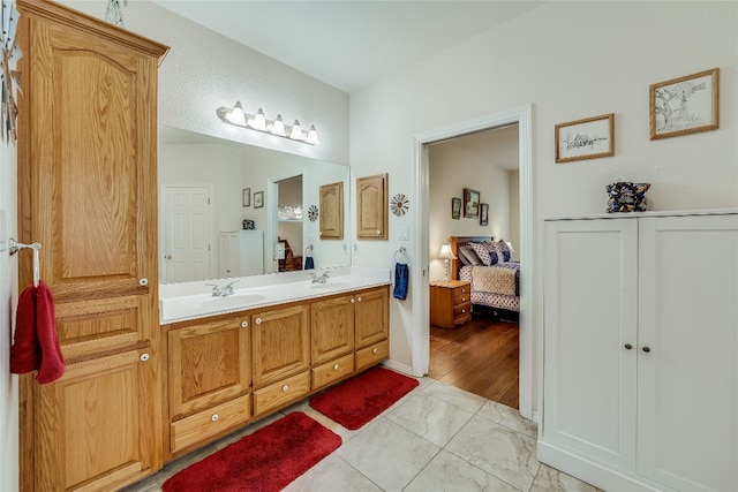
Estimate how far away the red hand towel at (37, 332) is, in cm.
99.8
